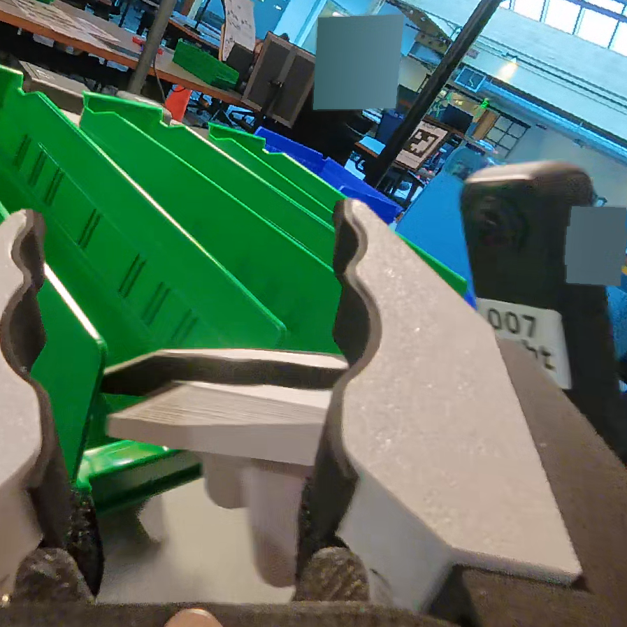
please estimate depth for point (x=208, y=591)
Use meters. 0.248 m
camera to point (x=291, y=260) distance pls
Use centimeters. 34.3 cm
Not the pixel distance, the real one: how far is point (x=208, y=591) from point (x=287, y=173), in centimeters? 47.8 cm
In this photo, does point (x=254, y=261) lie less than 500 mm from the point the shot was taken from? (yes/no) yes
